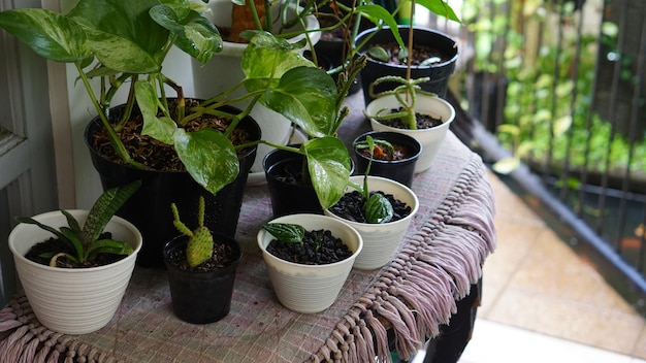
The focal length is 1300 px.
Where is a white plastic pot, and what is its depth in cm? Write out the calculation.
Pixel: (69, 284)
Edge pixels: (9, 249), (122, 297)
Span in the image = √((122 − 9)² + (297 − 249)²) = 123 px
True span ≈ 13.0 cm
Distance = focal length × true span / span in the image = 1300 × 13.0 / 123 = 137.4 cm
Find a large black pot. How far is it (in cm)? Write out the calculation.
Pixel: (169, 193)
Edge pixels: (103, 187), (241, 199)
Span in the image = √((241 − 103)² + (199 − 187)²) = 139 px
True span ≈ 15.7 cm
Distance = focal length × true span / span in the image = 1300 × 15.7 / 139 = 146.8 cm
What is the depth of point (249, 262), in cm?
154.1
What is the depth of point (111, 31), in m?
1.38
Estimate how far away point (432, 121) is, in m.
1.77
